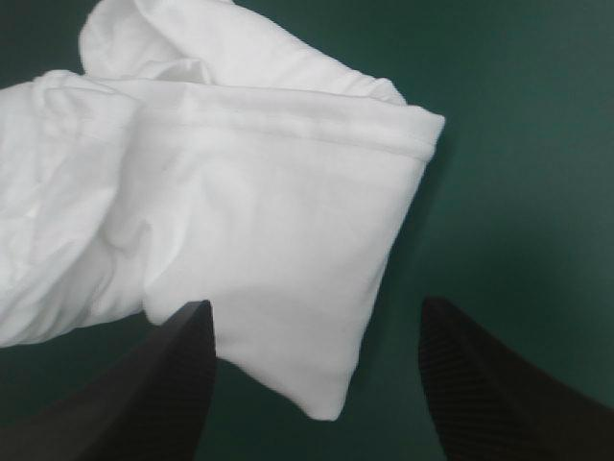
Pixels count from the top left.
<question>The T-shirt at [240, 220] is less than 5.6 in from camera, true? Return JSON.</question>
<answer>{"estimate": false}</answer>
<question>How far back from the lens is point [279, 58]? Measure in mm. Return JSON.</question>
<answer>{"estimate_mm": 242}</answer>
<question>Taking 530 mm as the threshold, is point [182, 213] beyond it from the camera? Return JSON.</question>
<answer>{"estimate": false}</answer>
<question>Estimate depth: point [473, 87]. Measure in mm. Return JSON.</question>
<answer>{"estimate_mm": 208}</answer>
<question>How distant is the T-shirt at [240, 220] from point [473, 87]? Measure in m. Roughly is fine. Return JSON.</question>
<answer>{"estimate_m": 0.12}</answer>
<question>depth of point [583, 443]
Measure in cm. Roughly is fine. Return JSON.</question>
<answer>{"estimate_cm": 6}</answer>
